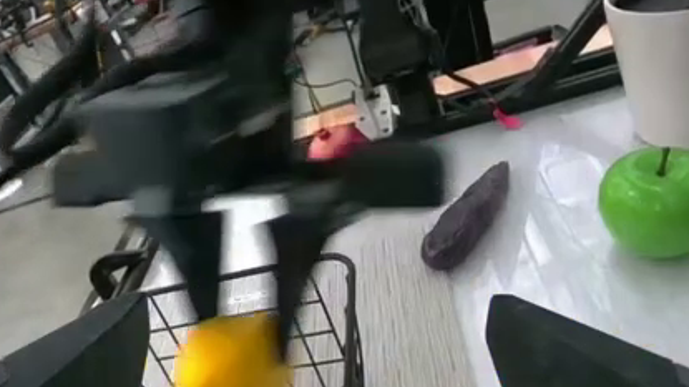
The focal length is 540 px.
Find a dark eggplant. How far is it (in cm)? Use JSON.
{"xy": [464, 223], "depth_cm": 47.5}
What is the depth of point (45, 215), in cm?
334.0
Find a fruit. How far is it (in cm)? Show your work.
Location: (663, 186)
Edges: (664, 150), (664, 256)
Apparent size = 256 − 150 = 106 px
Actual size ≈ 7.6 cm
Depth = focal length × actual size / apparent size = 540 × 7.6 / 106 = 38.7 cm
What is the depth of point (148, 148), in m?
0.18
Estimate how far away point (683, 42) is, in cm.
42.0
